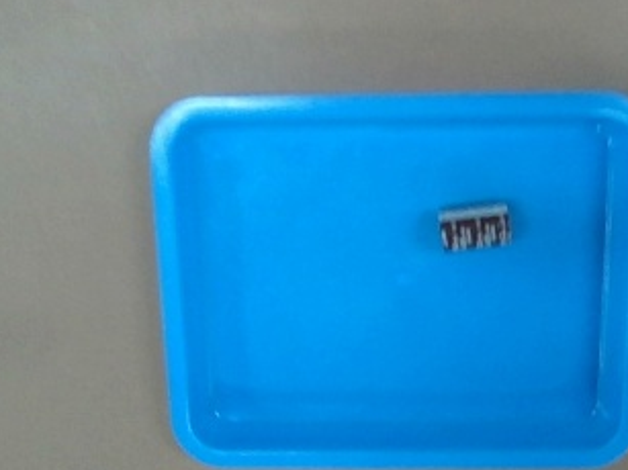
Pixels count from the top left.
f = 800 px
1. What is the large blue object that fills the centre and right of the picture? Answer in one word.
Tray
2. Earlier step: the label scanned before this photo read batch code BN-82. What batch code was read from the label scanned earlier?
The batch code read earlier was BN-82.
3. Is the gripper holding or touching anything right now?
Nothing that can be seen
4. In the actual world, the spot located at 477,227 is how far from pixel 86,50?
About 0.291 meters apart.
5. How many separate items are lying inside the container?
There is one item lying inside it.
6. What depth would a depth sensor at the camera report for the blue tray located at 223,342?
About 0.586 meters from the camera.
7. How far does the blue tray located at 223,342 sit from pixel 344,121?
roughly 0.184 meters
